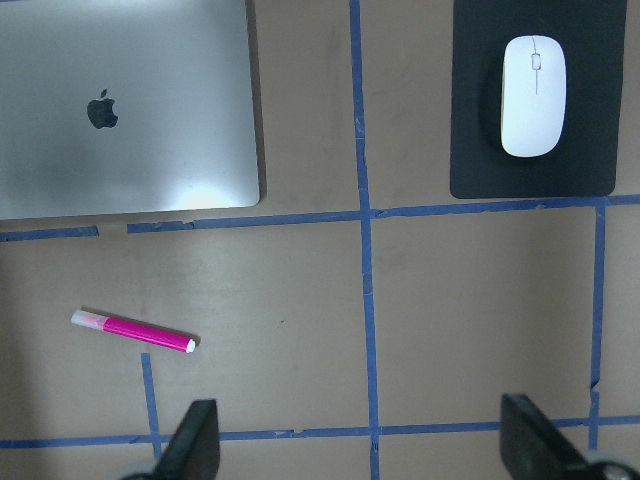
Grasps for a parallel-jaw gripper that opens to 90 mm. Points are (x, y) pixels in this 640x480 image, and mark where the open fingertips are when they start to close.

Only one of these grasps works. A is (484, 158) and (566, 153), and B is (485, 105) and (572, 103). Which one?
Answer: B

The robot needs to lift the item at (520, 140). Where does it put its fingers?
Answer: [[487, 97], [570, 96]]

